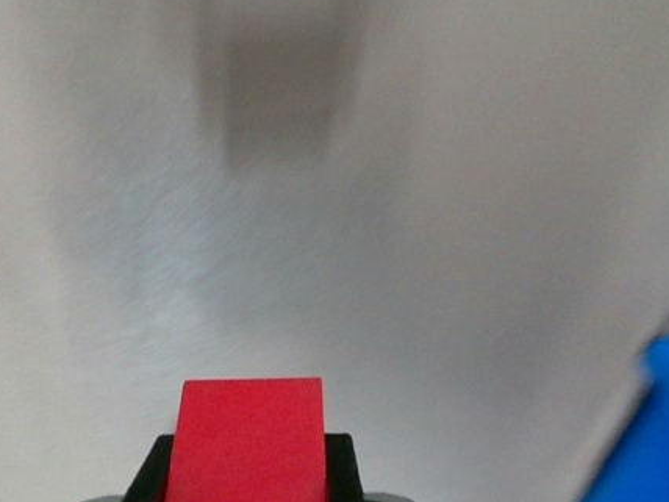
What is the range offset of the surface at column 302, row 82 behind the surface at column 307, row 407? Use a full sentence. The extra depth of the surface at column 302, row 82 over the surface at column 307, row 407 is 2.0 in.
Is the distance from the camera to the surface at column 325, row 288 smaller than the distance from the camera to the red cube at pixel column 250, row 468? No
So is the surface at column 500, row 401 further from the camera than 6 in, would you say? Yes
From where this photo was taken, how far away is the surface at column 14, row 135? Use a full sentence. In camera coordinates, the surface at column 14, row 135 has a depth of 7.7 in.
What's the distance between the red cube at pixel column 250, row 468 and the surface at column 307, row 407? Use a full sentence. distance from the red cube at pixel column 250, row 468 to the surface at column 307, row 407 is roughly 0.9 in
